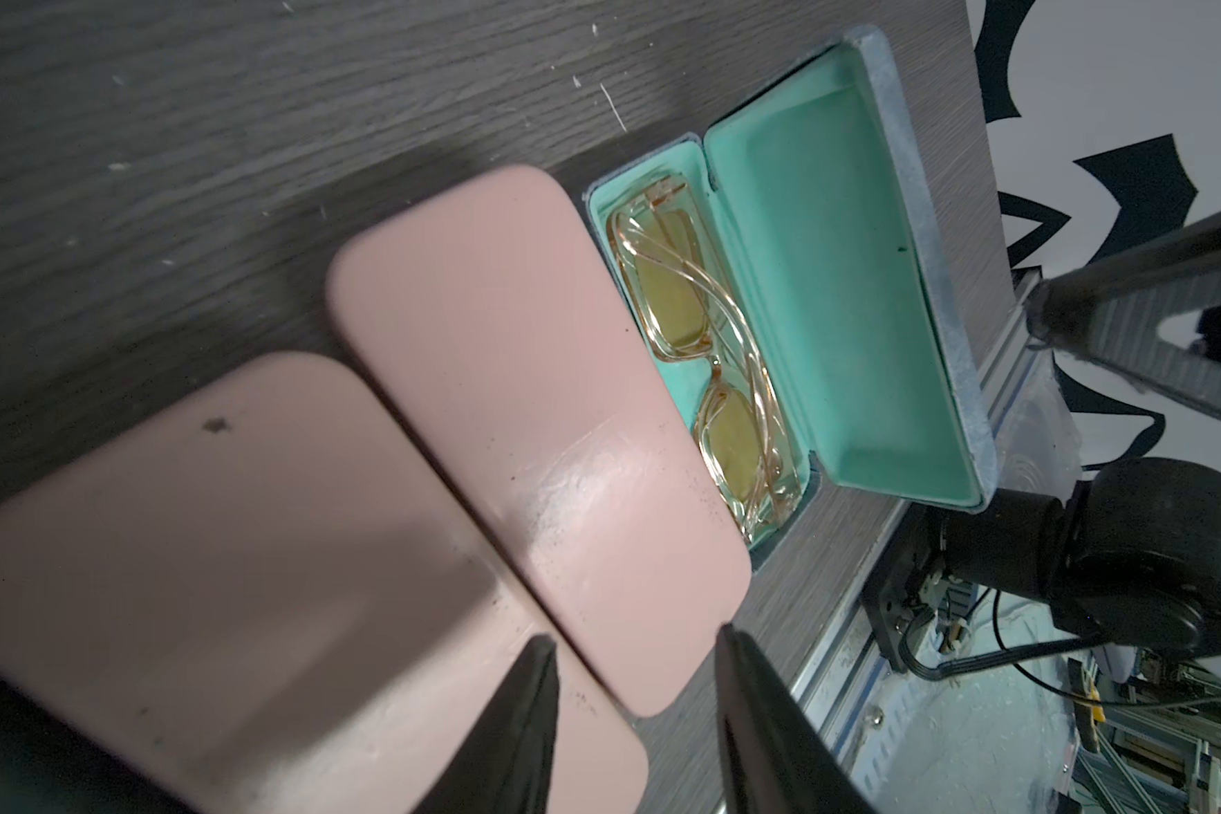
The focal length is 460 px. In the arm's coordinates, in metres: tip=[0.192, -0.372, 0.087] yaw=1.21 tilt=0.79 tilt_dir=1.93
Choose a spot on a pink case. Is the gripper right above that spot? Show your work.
Pink case: at (243, 595)
Spot straight below the gripper: (546, 601)
Offset right in the picture: about -0.064 m
Offset up in the picture: about 0.016 m
Picture right, in the arm's axes = (cos(yaw), sin(yaw)) = (cos(1.21), sin(1.21)) = (0.353, 0.936)
Picture up, in the arm's axes = (-sin(yaw), cos(yaw)) = (-0.936, 0.353)
Move = offset right * picture right + offset up * picture up = -0.064 * (0.353, 0.936) + 0.016 * (-0.936, 0.353) = (-0.038, -0.054) m
New position = tip + move = (0.192, -0.372) + (-0.038, -0.054) = (0.154, -0.426) m
Length of the move = sqrt((-0.038)^2 + (-0.054)^2) = 0.066 m
Lined up (within 0.02 m)? 0.066 >= 0.02, so no
